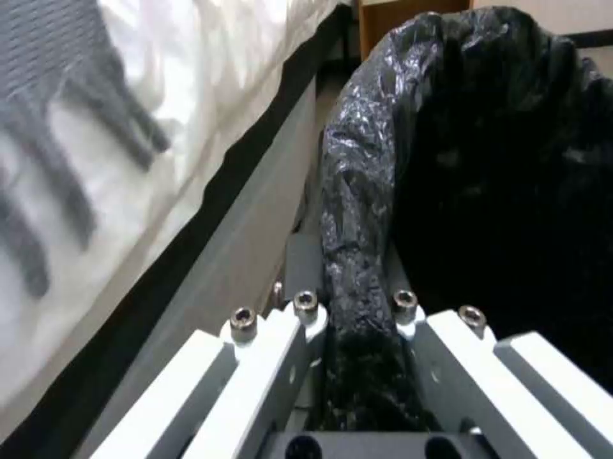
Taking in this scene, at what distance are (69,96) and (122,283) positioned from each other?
0.14m

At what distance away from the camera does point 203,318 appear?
1.649 feet

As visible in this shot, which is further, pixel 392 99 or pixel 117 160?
pixel 117 160

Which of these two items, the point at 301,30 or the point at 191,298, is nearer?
the point at 191,298

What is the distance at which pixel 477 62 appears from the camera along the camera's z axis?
6.09 inches

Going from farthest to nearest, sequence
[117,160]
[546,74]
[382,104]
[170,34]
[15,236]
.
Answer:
[170,34]
[117,160]
[15,236]
[546,74]
[382,104]

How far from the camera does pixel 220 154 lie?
48.7 centimetres

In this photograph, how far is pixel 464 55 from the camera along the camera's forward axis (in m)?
0.15

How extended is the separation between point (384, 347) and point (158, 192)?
0.34 m

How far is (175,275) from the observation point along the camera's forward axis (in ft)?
1.44

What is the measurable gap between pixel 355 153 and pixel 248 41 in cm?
43.6

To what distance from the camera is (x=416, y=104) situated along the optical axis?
139 millimetres

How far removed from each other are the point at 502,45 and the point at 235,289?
20.19 inches

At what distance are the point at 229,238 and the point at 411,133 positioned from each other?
0.45m

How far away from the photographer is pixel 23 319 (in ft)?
0.74

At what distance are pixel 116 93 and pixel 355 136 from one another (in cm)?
28.4

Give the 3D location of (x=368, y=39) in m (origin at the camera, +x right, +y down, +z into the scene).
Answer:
(0.257, -0.574, 1.264)

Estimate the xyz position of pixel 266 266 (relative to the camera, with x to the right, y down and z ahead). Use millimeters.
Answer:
(-86, 65, 695)

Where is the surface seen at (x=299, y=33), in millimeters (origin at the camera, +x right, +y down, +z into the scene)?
(-14, -344, 733)

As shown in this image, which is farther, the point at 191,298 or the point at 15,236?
the point at 191,298

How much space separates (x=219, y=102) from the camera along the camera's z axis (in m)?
0.45

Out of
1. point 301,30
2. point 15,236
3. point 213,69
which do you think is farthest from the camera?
point 301,30

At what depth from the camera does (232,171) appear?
22.17 inches
